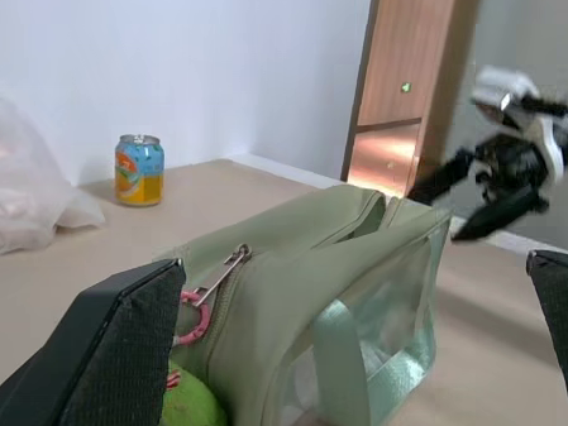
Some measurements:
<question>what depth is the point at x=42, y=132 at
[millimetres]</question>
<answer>I'd say 637 millimetres.</answer>
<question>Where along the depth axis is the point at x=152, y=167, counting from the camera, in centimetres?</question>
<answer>Roughly 64.9 centimetres.</answer>
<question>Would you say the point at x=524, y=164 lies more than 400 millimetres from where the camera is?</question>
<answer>no</answer>
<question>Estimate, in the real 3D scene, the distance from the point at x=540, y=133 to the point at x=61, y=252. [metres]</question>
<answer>The distance is about 0.449 metres.</answer>
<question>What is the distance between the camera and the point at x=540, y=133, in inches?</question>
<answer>13.5 inches.</answer>
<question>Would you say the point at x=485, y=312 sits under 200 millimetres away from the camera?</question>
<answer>no</answer>
